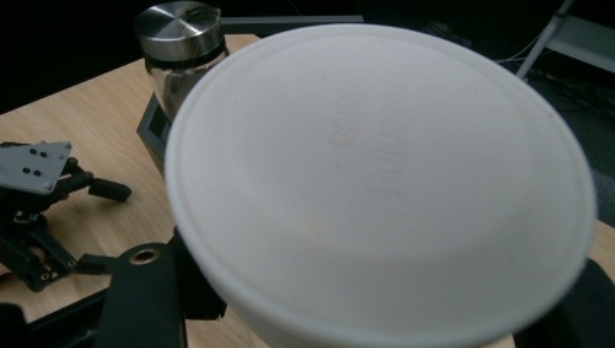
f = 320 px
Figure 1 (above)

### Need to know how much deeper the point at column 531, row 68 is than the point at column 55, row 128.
About 4.3 feet.

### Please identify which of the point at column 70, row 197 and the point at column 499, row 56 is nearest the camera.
The point at column 70, row 197, it seems.

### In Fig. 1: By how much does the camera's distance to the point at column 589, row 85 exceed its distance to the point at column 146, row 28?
It's 4.9 feet deeper.

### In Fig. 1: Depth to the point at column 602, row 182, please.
Estimated at 4.3 feet.

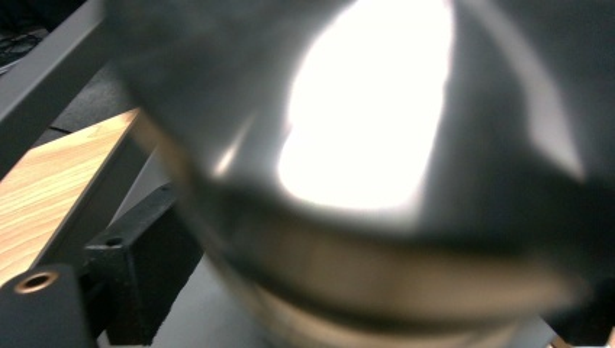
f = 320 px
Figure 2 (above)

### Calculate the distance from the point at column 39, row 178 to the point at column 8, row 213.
roughly 0.1 feet

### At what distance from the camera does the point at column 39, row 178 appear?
Estimated at 0.9 feet.

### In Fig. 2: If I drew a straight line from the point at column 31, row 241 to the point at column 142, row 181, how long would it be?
Estimated: 0.3 feet.

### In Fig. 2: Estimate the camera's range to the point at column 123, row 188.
Estimated at 0.8 feet.

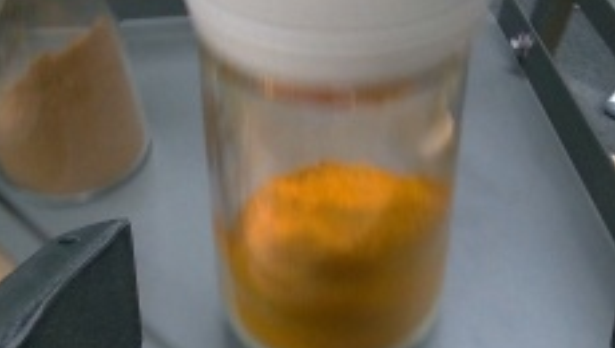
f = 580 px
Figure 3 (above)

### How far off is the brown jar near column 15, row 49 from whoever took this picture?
I'd estimate 0.6 feet.

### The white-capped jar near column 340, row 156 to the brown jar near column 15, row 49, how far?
Best guess: 0.4 feet.

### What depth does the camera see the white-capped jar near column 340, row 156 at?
Estimated at 0.4 feet.

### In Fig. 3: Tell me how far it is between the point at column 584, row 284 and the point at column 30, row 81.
They're about 0.7 feet apart.

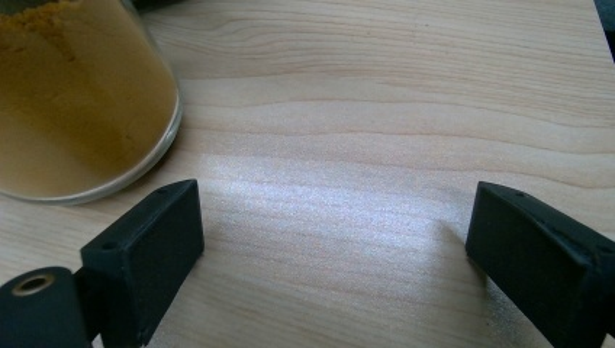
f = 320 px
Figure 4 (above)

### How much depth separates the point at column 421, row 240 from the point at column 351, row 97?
Around 0.1 feet deeper.

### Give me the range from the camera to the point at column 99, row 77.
It's roughly 0.3 feet from the lens.

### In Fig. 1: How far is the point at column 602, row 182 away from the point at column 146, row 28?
5.7 feet or so.

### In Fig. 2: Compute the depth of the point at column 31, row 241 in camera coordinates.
Estimated at 0.8 feet.

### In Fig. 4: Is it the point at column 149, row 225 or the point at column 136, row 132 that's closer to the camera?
The point at column 149, row 225 is nearer.

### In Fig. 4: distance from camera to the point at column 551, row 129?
Roughly 0.5 feet from the viewpoint.

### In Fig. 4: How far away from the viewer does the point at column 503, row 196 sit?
Looks like 0.3 feet.

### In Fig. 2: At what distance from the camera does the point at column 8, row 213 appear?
About 0.8 feet.

